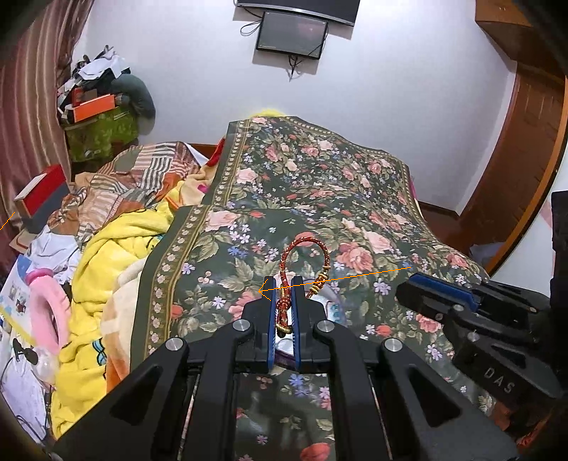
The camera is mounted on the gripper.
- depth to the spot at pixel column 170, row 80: 1.093 m
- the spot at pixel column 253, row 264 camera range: 0.279 m
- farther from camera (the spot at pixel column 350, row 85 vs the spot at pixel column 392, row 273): the spot at pixel column 350, row 85
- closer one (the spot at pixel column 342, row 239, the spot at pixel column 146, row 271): the spot at pixel column 146, row 271
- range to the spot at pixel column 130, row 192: 0.625 m
